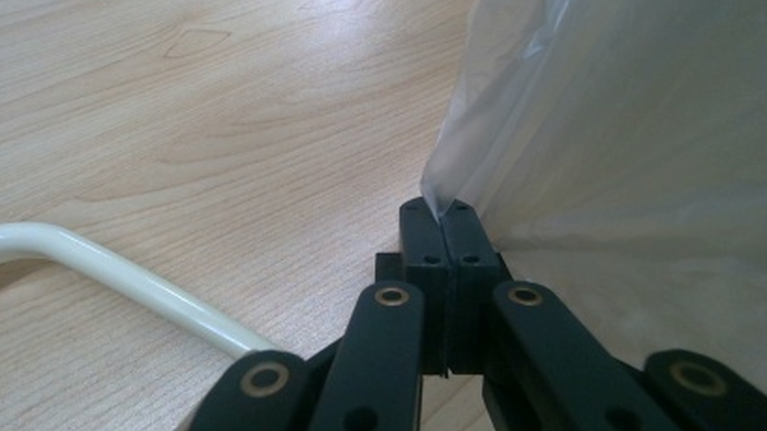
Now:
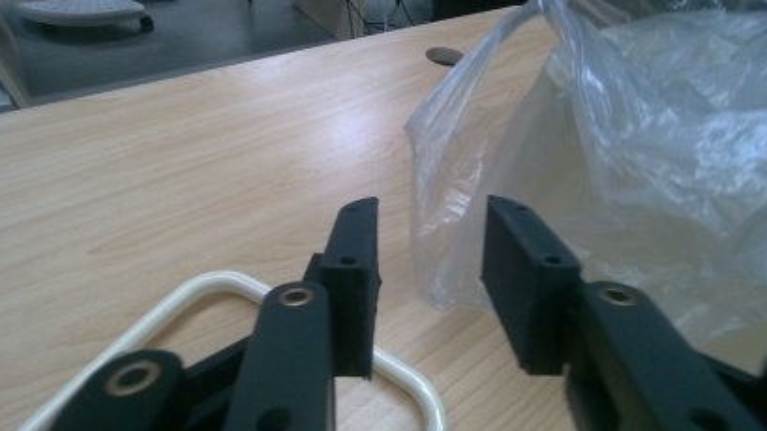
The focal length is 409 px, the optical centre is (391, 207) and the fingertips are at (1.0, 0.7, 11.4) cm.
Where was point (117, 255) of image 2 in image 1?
out of view
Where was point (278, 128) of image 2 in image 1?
out of view
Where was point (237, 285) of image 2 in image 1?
[53, 249]
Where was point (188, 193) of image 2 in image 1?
out of view
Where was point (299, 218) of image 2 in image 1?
[189, 115]
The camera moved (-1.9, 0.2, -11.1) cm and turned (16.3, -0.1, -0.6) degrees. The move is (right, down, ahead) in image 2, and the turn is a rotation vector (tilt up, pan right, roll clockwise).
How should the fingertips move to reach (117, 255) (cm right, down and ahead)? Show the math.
Same point in image 1: out of view, so can't triangulate
Depth by eye ≈ 24.5 cm
Right of the camera ≈ -16.6 cm
Down from the camera ≈ 2.9 cm
Offset = (right, down, depth) − fingertips = (-16.6, 2.9, 24.5) − (1.0, 0.7, 11.4) = (-17.6, 2.2, 13.1) cm
If I closed now, would that point be between the fingertips? no
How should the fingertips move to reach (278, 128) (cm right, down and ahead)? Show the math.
Same point in image 1: out of view, so can't triangulate
Depth by eye ≈ 35.0 cm
Right of the camera = (x − centre x) × depth ÷ focal length = (278 − 391) × 35.0 ÷ 409 = -9.7 cm
Down from the camera = (y − centre y) × depth ÷ focal length = (128 − 207) × 35.0 ÷ 409 = -6.8 cm
Offset = (right, down, depth) − fingertips = (-9.7, -6.8, 35.0) − (1.0, 0.7, 11.4) = (-10.7, -7.5, 23.6) cm
If I closed now, would that point be between the fingertips? no
